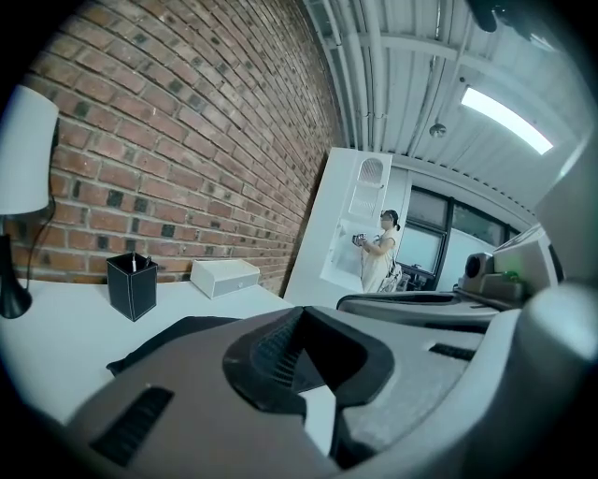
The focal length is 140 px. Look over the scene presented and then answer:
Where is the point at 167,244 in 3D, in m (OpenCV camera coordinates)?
(-0.428, 0.020, 0.361)

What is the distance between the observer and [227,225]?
0.570m

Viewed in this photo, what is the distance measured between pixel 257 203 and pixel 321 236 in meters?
0.618

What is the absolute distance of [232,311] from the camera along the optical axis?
38.3cm

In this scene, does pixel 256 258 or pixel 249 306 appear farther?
pixel 256 258

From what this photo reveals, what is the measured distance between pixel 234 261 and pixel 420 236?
3133mm

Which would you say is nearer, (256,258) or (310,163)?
(256,258)

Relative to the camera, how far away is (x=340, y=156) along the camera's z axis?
1.142 meters

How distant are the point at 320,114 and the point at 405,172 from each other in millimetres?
2059

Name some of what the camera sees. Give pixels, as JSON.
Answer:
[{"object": "backpack", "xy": [172, 332]}]

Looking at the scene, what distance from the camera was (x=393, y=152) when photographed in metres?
2.014

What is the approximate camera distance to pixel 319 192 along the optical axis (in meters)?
1.181

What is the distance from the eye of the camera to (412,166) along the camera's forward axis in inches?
75.56

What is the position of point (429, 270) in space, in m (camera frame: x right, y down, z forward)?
(2.526, 0.628, 2.134)

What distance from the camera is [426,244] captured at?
7.210 feet

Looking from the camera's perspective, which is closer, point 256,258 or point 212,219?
point 212,219

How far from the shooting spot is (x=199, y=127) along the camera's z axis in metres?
0.326

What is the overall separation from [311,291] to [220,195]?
37.86 inches
